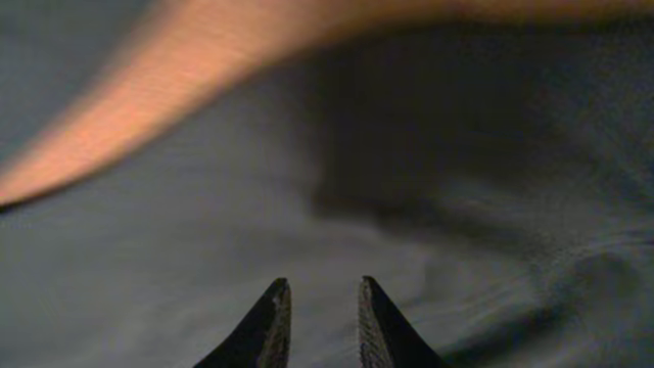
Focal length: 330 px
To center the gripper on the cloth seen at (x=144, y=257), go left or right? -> left
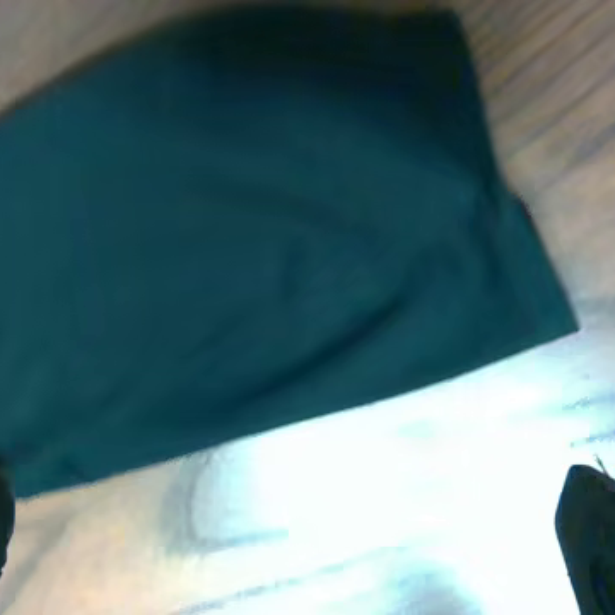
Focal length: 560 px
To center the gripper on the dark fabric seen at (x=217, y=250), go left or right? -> left
